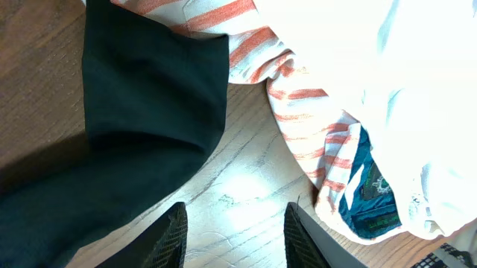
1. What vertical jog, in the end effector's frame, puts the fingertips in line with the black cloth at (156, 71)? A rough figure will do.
Up: 4 centimetres.
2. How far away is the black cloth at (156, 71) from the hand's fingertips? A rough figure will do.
About 11 centimetres.
